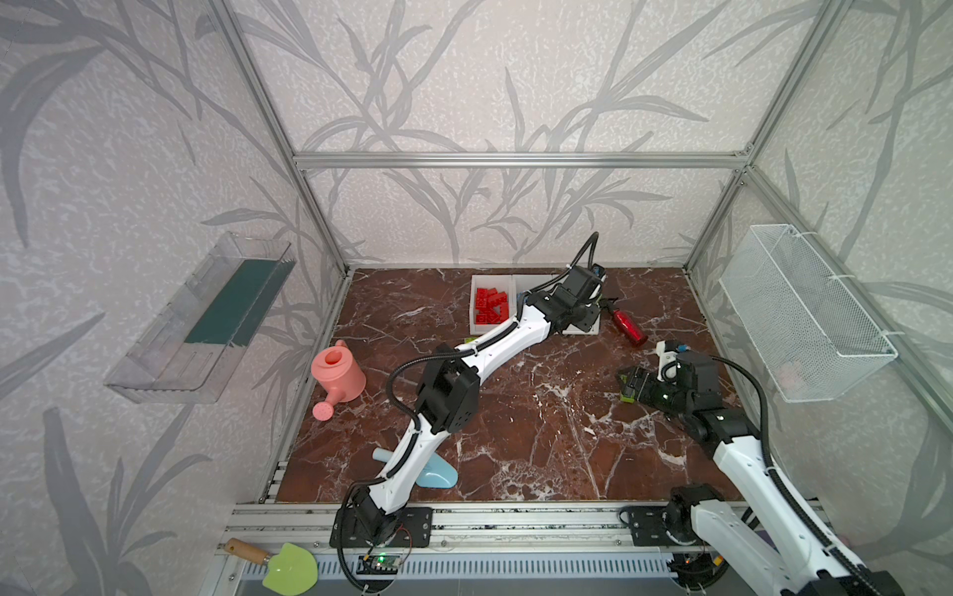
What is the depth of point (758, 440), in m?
0.539
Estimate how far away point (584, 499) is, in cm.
78.8
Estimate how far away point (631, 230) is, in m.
1.177
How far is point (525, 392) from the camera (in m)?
0.945
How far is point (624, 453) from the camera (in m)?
0.850
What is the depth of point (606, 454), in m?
0.846
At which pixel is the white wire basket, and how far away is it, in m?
(827, 342), 0.619 m
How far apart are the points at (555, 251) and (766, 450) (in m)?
0.833
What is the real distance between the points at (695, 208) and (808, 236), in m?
0.368
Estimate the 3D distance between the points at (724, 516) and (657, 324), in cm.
57.0
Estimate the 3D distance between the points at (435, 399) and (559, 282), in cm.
33.2
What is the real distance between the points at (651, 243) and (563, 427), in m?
0.692
